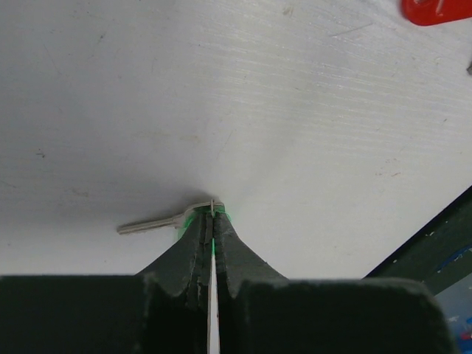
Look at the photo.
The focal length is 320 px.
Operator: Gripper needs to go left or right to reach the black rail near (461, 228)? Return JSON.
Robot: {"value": "right"}
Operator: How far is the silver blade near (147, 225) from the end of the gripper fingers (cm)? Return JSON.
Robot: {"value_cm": 3.2}
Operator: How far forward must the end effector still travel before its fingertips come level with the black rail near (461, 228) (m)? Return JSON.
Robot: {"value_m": 0.049}
